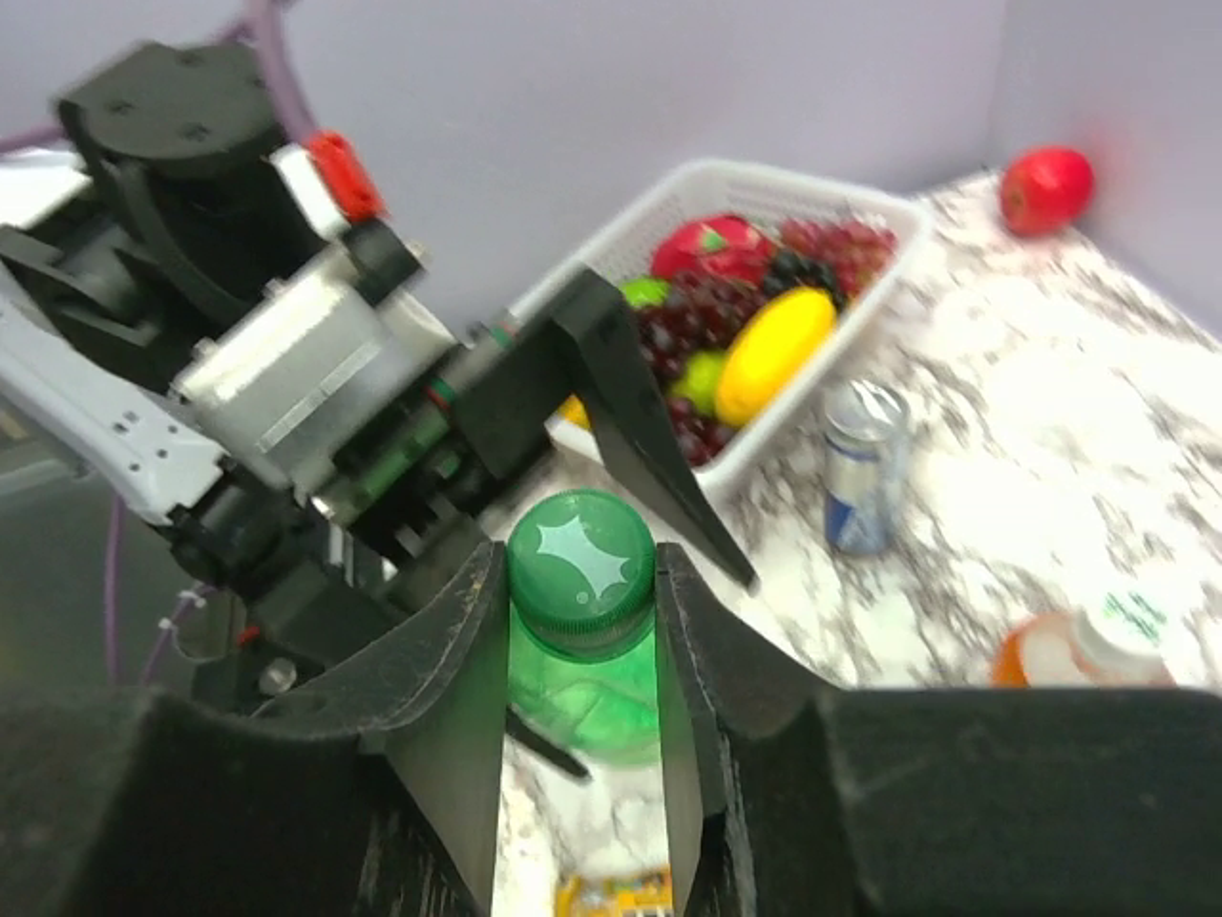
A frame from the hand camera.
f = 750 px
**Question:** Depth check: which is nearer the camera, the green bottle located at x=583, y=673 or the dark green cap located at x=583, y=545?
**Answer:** the dark green cap

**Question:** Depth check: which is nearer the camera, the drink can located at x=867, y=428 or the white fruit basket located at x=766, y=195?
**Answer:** the drink can

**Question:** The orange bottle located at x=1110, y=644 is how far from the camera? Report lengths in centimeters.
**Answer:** 25.6 centimeters

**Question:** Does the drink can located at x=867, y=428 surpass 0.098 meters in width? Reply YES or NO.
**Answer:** NO

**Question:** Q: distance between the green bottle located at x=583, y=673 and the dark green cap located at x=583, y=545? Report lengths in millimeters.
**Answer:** 38 millimeters

